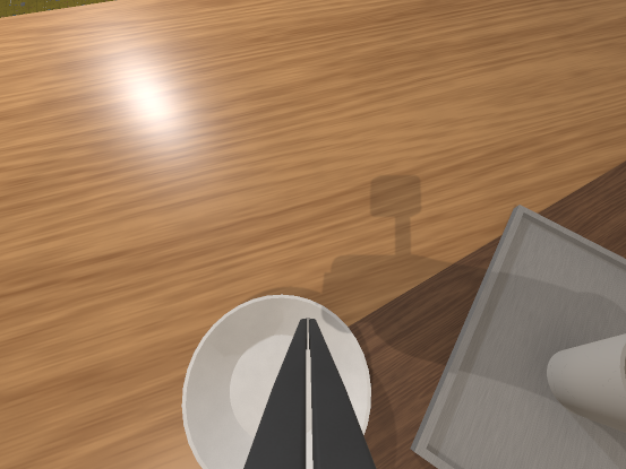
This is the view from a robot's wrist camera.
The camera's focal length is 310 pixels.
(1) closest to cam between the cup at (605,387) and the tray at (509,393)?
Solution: The cup is nearer the lens.
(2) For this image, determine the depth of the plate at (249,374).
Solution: Looks like 27.2 cm.
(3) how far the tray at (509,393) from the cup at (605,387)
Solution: Somewhere around 7.4 cm.
